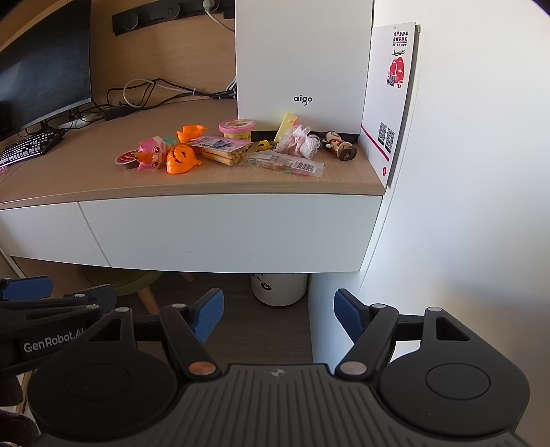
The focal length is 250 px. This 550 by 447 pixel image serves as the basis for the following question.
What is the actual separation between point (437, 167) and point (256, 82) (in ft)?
0.974

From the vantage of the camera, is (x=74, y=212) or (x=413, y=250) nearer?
(x=413, y=250)

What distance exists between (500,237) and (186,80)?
0.901 metres

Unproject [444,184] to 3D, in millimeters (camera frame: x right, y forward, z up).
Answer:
(150, 201, 47)

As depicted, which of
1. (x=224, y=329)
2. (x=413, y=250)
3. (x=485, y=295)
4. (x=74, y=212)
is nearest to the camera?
(x=485, y=295)

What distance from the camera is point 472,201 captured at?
0.537 feet

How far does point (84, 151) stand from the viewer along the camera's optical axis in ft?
1.518

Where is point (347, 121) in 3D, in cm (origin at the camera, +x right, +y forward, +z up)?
(11.3, 40.3, 19.5)

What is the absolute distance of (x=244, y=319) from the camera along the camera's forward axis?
1100 mm

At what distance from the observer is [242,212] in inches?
13.95

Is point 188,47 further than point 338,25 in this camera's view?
Yes

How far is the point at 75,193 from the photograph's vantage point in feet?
1.059

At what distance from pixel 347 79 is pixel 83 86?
805 mm

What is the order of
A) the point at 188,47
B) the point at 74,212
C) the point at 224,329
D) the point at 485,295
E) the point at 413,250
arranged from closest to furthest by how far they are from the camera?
1. the point at 485,295
2. the point at 413,250
3. the point at 74,212
4. the point at 188,47
5. the point at 224,329

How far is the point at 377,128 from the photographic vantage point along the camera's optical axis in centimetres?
32.8

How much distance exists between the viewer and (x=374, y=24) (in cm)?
28.1

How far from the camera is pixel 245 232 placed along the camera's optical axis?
1.238 feet

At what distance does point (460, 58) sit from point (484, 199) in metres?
0.121

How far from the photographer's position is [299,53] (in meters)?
0.328

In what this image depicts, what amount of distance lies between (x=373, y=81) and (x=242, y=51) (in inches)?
8.03

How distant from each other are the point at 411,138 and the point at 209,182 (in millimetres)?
255

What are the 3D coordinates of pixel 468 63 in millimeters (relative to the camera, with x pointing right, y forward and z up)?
(150, 131, 138)

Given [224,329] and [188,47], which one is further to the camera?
[224,329]
